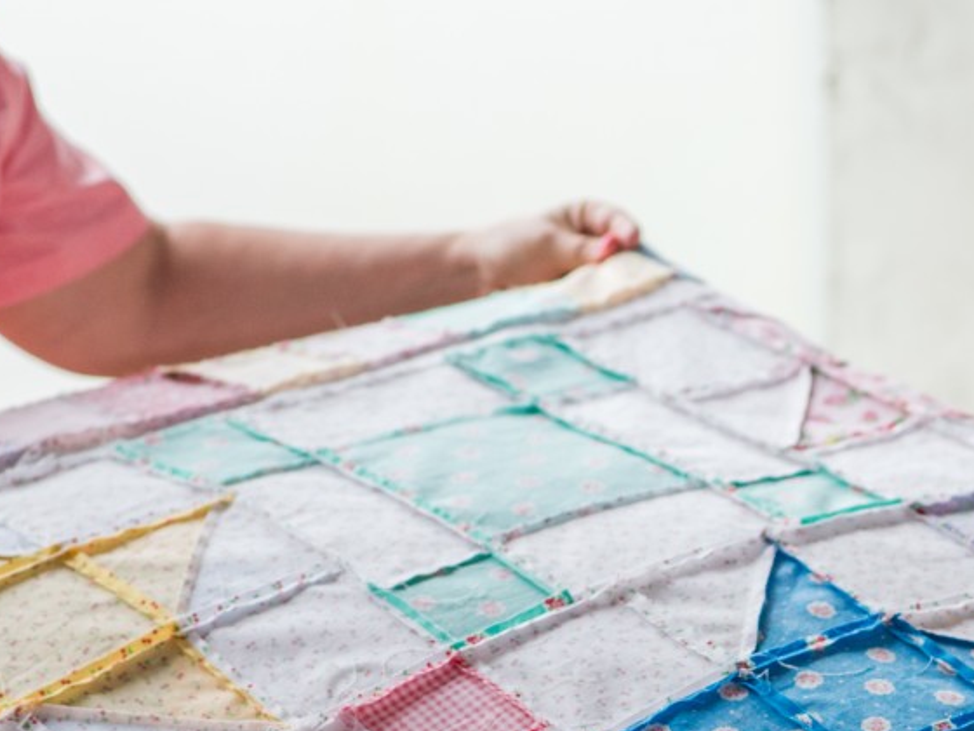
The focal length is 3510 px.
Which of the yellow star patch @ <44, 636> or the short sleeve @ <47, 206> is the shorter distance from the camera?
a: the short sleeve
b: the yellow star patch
b

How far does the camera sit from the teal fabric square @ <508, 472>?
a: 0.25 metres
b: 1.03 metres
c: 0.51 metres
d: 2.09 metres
d

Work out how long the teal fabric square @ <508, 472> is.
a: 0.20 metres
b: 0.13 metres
a

